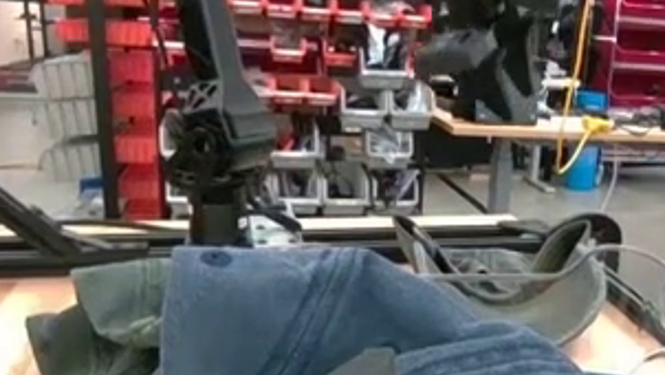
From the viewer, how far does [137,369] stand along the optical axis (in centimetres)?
45.8

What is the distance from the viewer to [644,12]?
4822 millimetres

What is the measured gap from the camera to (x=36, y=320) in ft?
1.713

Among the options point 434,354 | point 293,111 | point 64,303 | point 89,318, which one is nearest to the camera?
point 434,354

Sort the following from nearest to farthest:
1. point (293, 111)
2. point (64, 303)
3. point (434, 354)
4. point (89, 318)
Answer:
point (434, 354), point (89, 318), point (64, 303), point (293, 111)

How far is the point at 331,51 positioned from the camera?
2457 millimetres

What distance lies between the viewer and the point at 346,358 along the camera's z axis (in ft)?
0.741

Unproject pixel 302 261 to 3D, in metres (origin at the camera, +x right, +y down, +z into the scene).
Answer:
(-0.009, 0.025, 0.241)

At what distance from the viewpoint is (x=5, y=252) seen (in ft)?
2.493

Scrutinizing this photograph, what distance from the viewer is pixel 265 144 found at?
28.93 inches

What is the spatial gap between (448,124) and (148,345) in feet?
7.055

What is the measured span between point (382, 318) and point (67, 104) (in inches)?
121.75

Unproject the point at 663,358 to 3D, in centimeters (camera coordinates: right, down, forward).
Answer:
(27.0, 13.9, 53.4)

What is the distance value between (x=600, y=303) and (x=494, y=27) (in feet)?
0.781

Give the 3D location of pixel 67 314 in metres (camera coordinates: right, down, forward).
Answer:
(-0.174, 0.086, 0.512)

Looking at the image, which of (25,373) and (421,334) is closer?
(421,334)

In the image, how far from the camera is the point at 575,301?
55.3cm

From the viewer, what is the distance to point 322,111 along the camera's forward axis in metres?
2.525

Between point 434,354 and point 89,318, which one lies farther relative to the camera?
point 89,318

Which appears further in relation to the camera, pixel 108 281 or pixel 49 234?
pixel 49 234

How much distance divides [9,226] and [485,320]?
62.0 cm

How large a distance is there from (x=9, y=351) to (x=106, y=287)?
13.8cm

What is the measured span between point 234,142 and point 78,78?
2.601 meters
